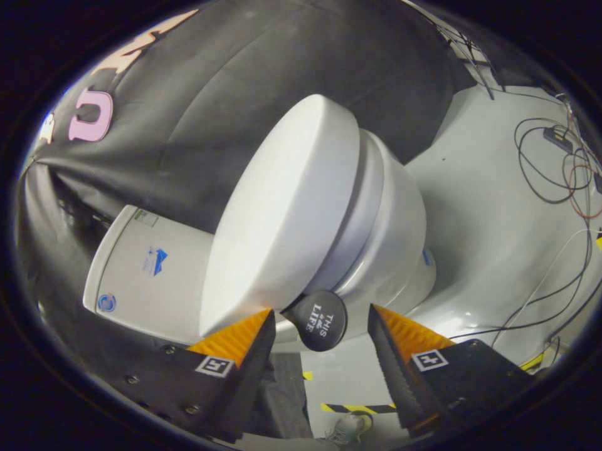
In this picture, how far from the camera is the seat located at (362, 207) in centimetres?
12.0cm.
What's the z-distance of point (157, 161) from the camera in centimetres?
45.8cm.
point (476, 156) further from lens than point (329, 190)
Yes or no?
Yes.
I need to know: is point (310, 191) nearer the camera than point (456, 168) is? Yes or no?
Yes.
